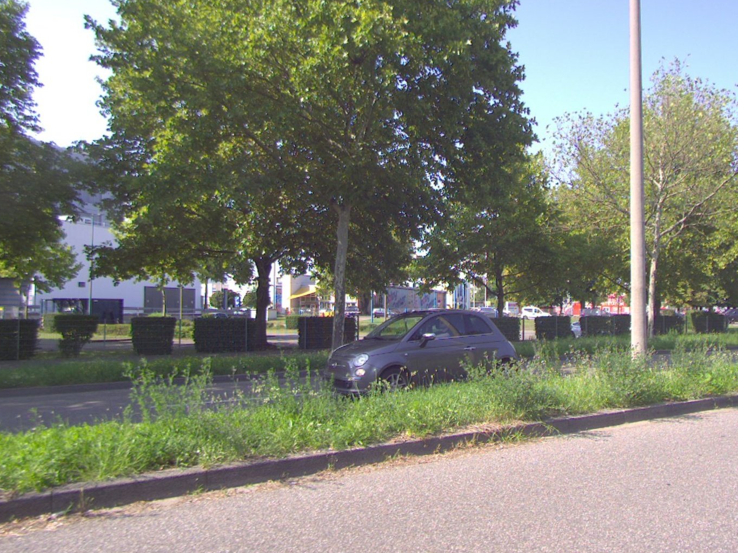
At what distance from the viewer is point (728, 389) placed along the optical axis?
7.65 m

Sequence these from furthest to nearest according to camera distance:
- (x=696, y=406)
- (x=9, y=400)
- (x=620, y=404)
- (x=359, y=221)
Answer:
(x=359, y=221) → (x=9, y=400) → (x=696, y=406) → (x=620, y=404)

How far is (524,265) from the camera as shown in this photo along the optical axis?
1245 inches

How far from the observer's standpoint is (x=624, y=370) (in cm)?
675

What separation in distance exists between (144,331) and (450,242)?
17.4m

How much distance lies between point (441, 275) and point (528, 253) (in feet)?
16.6

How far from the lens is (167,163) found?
44.1 ft

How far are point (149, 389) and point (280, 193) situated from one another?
335 inches

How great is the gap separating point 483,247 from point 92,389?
75.9 ft

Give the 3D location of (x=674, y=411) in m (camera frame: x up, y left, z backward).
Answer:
(-1.74, -4.10, -6.89)

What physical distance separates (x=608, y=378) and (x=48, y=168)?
66.4 ft

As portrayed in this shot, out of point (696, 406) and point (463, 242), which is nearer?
point (696, 406)

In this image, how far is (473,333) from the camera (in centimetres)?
914

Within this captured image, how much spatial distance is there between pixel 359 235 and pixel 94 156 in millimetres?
11924

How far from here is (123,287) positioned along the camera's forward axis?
220ft

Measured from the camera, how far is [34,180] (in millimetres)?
19714

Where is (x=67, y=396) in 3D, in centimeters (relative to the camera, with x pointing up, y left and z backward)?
(-203, 526, -952)

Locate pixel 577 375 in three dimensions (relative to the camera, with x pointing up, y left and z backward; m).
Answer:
(-1.32, -2.90, -7.23)

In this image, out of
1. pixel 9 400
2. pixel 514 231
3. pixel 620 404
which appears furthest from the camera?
pixel 514 231

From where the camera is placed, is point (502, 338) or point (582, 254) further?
point (582, 254)

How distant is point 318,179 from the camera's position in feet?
50.0

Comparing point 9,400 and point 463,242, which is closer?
point 9,400

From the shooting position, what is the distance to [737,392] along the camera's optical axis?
7.74 metres
